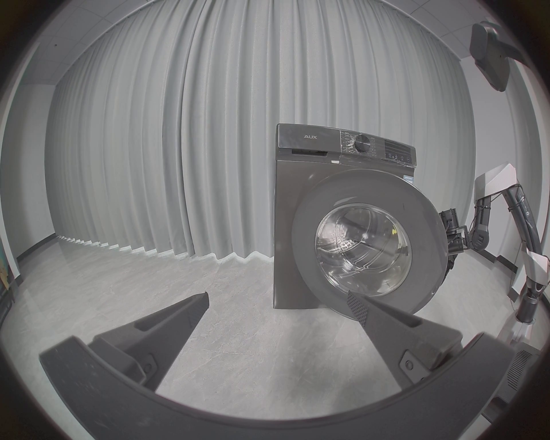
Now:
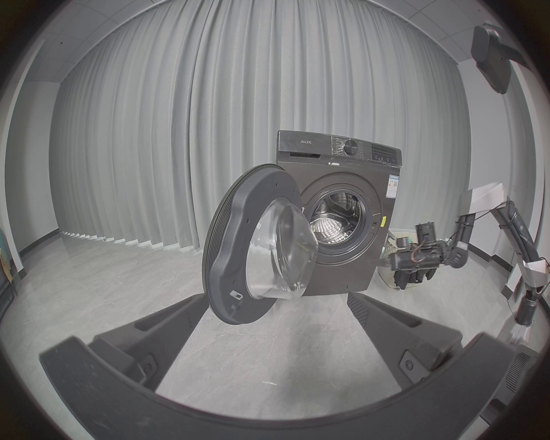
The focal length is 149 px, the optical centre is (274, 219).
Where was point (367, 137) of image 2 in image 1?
[376, 134]
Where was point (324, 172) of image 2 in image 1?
[332, 172]
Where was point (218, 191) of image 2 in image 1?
[212, 194]
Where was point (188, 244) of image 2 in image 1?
[183, 251]
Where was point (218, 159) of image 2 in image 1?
[212, 159]
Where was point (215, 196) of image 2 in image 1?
[209, 199]
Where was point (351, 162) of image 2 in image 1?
[362, 161]
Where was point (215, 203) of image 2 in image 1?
[210, 207]
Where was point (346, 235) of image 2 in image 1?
[353, 242]
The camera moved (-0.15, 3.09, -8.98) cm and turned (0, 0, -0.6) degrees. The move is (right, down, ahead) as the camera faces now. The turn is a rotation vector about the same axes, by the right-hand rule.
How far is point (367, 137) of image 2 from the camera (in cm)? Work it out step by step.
In image 1: (376, 134)
Lens distortion: too large to triangulate
Depth ≈ 98.1 cm
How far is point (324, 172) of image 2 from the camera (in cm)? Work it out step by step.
In image 1: (332, 172)
Lens distortion: small
Corrected for the turn = (332, 172) rotated by (0, 0, 0.6) degrees = (332, 173)
Disparity in x = 332 − 324 = 8 px, too small to triangulate
Depth ≈ 57.1 cm
